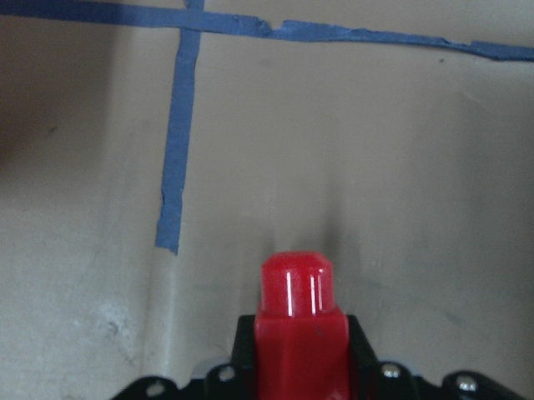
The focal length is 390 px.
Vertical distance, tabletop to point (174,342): 0 mm
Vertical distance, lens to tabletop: 176 mm
